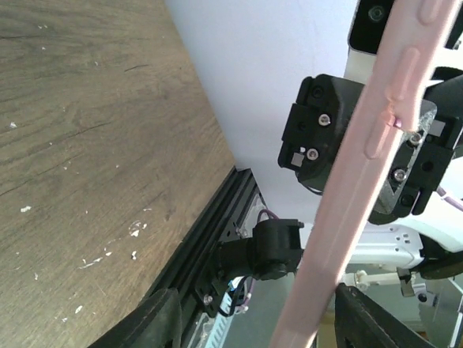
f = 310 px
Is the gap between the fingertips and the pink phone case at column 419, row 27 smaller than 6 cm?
No
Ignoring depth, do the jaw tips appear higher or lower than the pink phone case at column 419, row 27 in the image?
Lower
